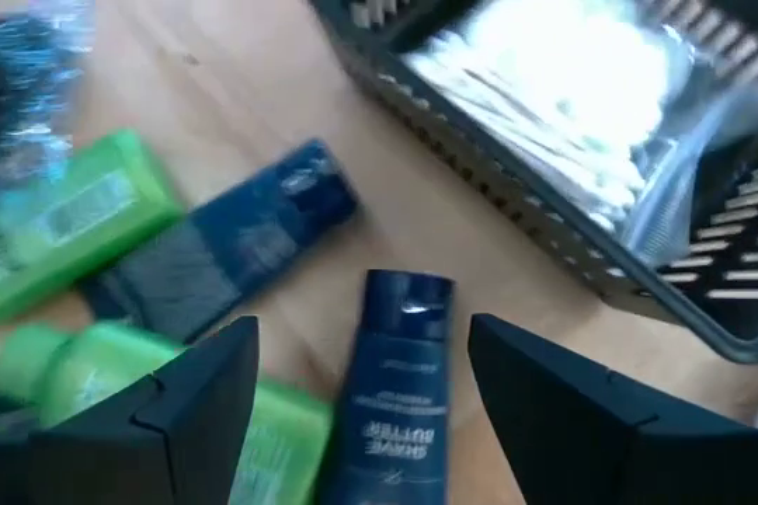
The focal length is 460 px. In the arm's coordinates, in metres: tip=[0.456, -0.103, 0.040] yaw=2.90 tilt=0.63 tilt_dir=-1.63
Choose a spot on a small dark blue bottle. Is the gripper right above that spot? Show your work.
Small dark blue bottle: at (386, 465)
Spot straight below the gripper: (375, 335)
Gap right in the picture ≈ 0.002 m
Gap up in the picture ≈ -0.034 m
Picture right, in the arm's axes = (cos(yaw), sin(yaw)) = (cos(2.90), sin(2.90)) = (-0.971, 0.239)
Picture up, in the arm's axes = (-sin(yaw), cos(yaw)) = (-0.239, -0.971)
Move = gap right × picture right + gap up × picture up = 0.002 × (-0.971, 0.239) + (-0.034) × (-0.239, -0.971) = (0.006, 0.033) m
Target = tip + move = (0.456, -0.103) + (0.006, 0.033) = (0.462, -0.070) m
Length of the move = √(0.006² + 0.033²) = 0.034 m
Lined up (within 0.02 m)? 0.034 ≥ 0.02, so no
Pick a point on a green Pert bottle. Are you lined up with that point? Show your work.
Green Pert bottle: at (16, 254)
Spot straight below the gripper: (375, 335)
Gap right in the picture ≈ -0.112 m
Gap up in the picture ≈ 0.026 m
Picture right, in the arm's axes = (cos(yaw), sin(yaw)) = (cos(2.90), sin(2.90)) = (-0.971, 0.239)
Picture up, in the arm's axes = (-sin(yaw), cos(yaw)) = (-0.239, -0.971)
Move = gap right × picture right + gap up × picture up = -0.112 × (-0.971, 0.239) + 0.026 × (-0.239, -0.971) = (0.103, -0.052) m
Target = tip + move = (0.456, -0.103) + (0.103, -0.052) = (0.559, -0.155) m
Length of the move = √(0.103² + (-0.052)²) = 0.115 m
Lined up (within 0.02 m)? 0.115 ≥ 0.02, so no
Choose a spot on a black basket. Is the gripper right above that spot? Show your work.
Black basket: at (705, 293)
Spot straight below the gripper: (375, 335)
Gap right in the picture ≈ 0.079 m
Gap up in the picture ≈ 0.008 m
Picture right, in the arm's axes = (cos(yaw), sin(yaw)) = (cos(2.90), sin(2.90)) = (-0.971, 0.239)
Picture up, in the arm's axes = (-sin(yaw), cos(yaw)) = (-0.239, -0.971)
Move = gap right × picture right + gap up × picture up = 0.079 × (-0.971, 0.239) + 0.008 × (-0.239, -0.971) = (-0.079, 0.011) m
Target = tip + move = (0.456, -0.103) + (-0.079, 0.011) = (0.377, -0.092) m
Length of the move = √((-0.079)² + 0.011²) = 0.080 m
Lined up (within 0.02 m)? 0.080 ≥ 0.02, so no
